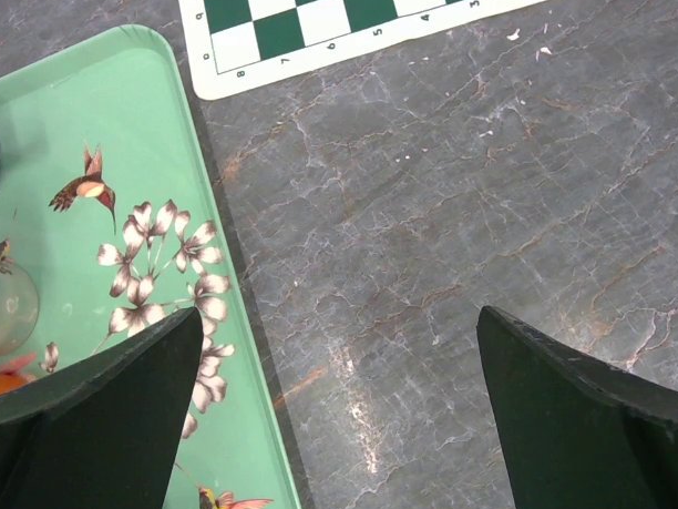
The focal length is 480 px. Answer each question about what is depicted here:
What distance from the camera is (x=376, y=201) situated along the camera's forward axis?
1.138ft

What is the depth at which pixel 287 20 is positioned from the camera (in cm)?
38.1

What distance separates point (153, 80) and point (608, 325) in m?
0.385

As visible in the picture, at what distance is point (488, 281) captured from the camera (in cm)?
32.5

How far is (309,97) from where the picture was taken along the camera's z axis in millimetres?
369

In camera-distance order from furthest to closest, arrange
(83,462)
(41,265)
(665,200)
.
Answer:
(41,265), (665,200), (83,462)

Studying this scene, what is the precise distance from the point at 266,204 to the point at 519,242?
0.183m

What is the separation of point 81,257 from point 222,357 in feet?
0.466

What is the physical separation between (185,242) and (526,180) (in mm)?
251

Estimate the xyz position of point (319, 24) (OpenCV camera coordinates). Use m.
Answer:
(-0.015, -0.179, 0.376)

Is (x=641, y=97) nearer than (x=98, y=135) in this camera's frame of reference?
Yes

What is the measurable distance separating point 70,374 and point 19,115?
410 millimetres

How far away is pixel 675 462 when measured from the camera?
0.198 feet

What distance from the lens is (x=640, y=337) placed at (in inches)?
11.89

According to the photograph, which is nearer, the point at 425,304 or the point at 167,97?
the point at 425,304

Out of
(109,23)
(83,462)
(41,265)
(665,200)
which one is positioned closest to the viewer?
(83,462)

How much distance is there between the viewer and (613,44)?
0.333m

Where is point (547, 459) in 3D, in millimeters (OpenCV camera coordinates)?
(43, 43, 98)

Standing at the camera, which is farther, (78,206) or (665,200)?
(78,206)

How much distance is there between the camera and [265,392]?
0.322 m

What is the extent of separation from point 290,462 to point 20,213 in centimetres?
29.6

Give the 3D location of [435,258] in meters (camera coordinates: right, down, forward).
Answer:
(0.067, 0.003, 0.333)

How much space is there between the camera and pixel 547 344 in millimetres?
109
